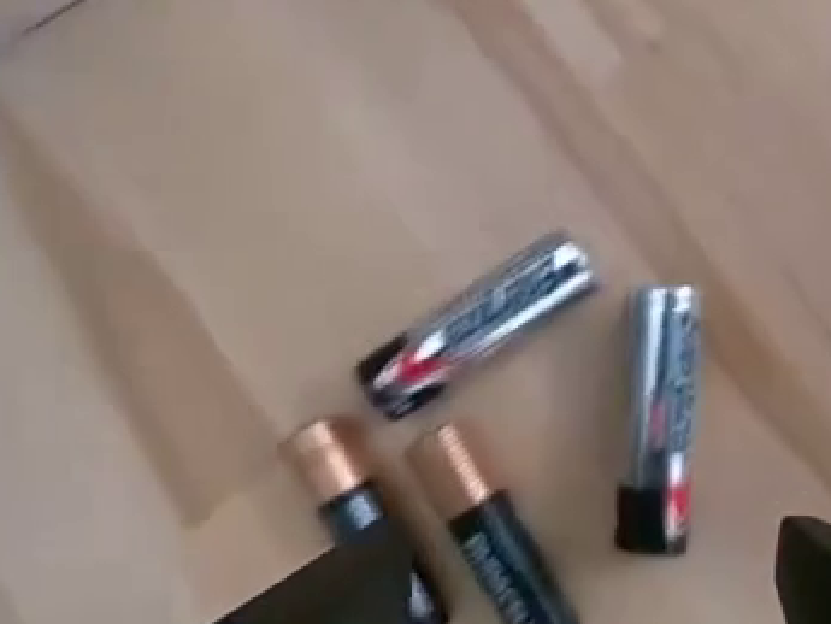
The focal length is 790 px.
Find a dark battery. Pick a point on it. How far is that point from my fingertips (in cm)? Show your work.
Where the fingertips would meet: at (608, 548), depth ≈ 10.9 cm
Dark battery: at (494, 538), depth ≈ 15.4 cm
Ahead = object depth − fingertip depth = 15.4 − 10.9 = 4.5 cm
Right of the fingertips ≈ -1.8 cm
Down from the fingertips ≈ 0.6 cm
Straight-line distance = √(ahead² + right² + down²) = √(4.5² + (-1.8)² + 0.6²) = 4.9 cm
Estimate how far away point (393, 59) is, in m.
0.159
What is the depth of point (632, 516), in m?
0.149
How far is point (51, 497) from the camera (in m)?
0.183
